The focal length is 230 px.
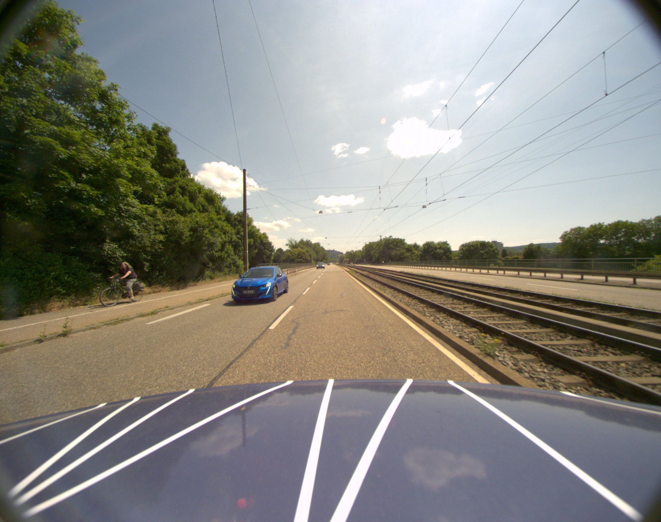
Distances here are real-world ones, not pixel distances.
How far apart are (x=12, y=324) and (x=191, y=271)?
30.3 feet

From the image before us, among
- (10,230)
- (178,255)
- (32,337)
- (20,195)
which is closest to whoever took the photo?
(32,337)

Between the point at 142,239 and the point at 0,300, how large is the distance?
471 cm

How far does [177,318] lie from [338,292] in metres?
7.28

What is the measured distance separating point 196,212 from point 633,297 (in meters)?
24.0

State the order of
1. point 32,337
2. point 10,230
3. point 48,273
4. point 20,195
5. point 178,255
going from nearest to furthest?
point 32,337
point 20,195
point 48,273
point 10,230
point 178,255

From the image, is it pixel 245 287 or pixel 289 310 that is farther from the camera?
pixel 245 287

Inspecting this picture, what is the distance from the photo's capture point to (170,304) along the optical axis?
32.0 ft

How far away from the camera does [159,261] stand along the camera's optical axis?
43.1ft

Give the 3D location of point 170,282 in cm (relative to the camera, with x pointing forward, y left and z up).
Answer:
(1402, 976, -110)

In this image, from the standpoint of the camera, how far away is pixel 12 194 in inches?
255

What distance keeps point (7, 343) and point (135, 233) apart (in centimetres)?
704

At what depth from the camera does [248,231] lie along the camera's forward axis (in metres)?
30.2

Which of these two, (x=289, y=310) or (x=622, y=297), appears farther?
(x=622, y=297)

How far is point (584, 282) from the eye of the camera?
15170 mm

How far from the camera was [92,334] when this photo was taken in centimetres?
593

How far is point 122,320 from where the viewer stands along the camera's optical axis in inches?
283

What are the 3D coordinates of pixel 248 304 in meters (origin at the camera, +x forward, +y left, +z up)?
(9.92, 3.55, -1.73)

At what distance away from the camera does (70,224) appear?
25.7ft

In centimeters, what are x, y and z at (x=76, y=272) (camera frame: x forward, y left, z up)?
(898, 987, -36)

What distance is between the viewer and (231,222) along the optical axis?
25530 mm

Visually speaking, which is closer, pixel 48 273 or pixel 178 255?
pixel 48 273

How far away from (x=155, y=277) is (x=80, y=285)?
377cm
